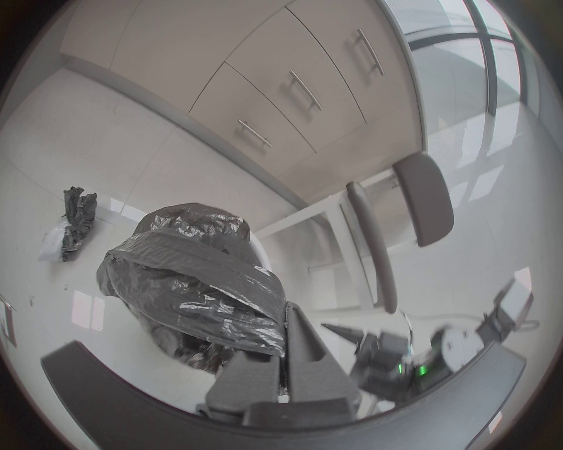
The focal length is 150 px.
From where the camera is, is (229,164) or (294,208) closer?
(229,164)

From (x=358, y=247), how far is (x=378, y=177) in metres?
0.408

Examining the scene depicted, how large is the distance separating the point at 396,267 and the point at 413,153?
2.390 feet

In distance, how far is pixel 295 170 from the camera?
0.663 meters

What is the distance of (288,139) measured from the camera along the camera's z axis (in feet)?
1.717

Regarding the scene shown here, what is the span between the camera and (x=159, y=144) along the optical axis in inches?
15.90

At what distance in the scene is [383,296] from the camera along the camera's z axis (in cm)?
31.0

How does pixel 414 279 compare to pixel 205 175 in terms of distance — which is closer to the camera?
pixel 205 175

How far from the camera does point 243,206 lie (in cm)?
63.8

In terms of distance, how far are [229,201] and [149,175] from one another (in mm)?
307

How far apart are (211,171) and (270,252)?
0.433m

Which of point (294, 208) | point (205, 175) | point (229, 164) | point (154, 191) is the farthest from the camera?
point (294, 208)

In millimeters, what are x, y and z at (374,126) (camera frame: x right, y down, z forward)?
(343, -363, 443)

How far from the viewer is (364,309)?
0.366 meters

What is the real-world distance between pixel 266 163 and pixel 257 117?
0.206 meters

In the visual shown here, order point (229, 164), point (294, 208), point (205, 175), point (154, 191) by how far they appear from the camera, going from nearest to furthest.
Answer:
point (154, 191) → point (205, 175) → point (229, 164) → point (294, 208)

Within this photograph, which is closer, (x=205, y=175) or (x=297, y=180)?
(x=205, y=175)

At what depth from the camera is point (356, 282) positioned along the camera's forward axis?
0.360 meters

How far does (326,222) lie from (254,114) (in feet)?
3.030

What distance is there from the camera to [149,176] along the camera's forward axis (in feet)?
1.183

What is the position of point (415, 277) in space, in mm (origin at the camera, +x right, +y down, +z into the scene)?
(854, 334, 733)

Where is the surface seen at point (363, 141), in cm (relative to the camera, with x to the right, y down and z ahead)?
(32.4, -33.1, 50.3)

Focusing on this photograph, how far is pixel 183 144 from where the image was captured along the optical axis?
0.482 meters
